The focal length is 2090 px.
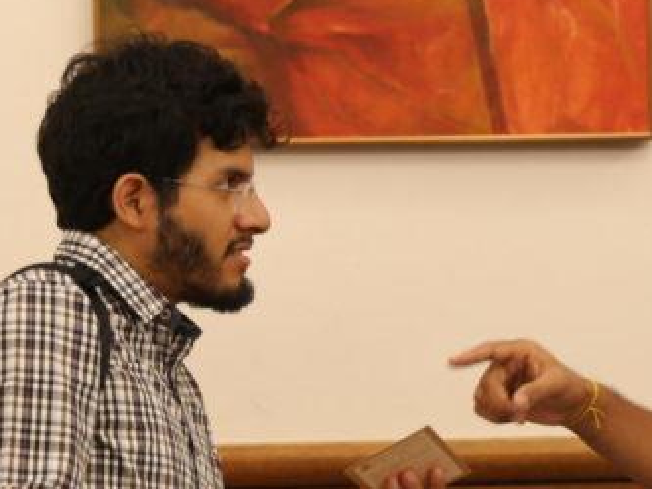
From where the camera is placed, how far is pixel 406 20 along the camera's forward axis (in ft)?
12.6

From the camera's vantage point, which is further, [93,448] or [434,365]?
[434,365]

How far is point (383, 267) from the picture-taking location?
3.83 m

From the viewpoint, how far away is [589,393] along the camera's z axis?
3.07 m

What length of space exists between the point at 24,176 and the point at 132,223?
114 cm

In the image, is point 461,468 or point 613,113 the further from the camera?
point 613,113

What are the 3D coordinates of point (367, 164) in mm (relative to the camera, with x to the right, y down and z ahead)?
(76, -145, 3839)

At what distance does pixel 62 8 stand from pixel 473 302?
909 millimetres

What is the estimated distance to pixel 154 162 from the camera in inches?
107

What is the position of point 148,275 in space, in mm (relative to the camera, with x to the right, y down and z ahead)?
(-228, 40, 2729)

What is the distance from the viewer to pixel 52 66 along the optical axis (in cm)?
382

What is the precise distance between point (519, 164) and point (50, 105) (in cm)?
129

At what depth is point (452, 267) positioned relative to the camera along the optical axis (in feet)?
12.6

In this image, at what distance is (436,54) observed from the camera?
151 inches

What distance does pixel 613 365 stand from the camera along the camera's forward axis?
3823 millimetres

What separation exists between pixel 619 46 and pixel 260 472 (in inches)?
39.8

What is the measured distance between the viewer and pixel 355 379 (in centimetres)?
381

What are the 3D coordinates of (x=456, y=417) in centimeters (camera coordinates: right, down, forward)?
(24, 31, 380)

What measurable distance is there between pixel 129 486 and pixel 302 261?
4.48 feet

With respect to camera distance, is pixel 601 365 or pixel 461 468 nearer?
pixel 461 468

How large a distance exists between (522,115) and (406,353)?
483 millimetres
